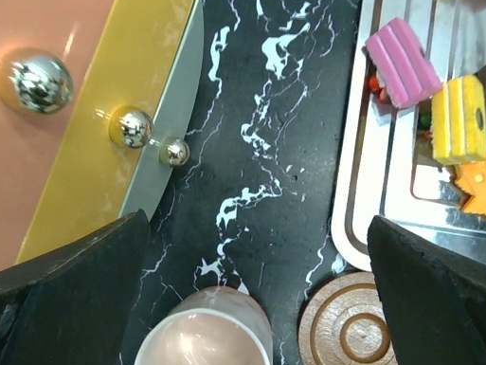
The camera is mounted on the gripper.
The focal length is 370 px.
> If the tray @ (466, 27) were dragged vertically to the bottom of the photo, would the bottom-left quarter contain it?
no
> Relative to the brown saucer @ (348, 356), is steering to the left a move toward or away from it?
away from
